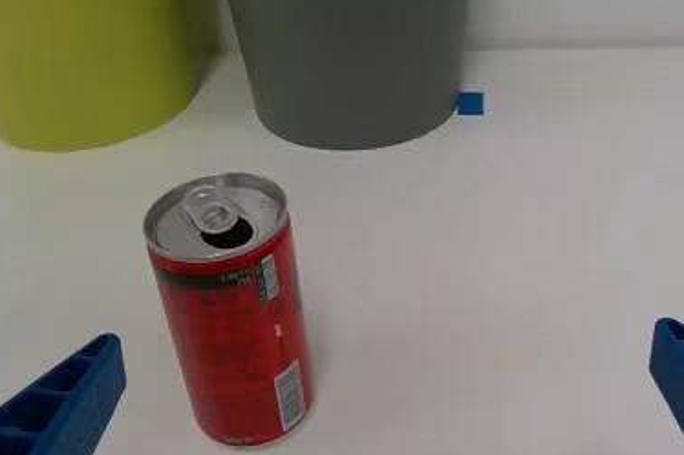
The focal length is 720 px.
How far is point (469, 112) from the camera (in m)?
0.538
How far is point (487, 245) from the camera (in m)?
0.401
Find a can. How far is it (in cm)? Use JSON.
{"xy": [225, 271], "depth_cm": 24.4}
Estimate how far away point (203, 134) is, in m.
0.530
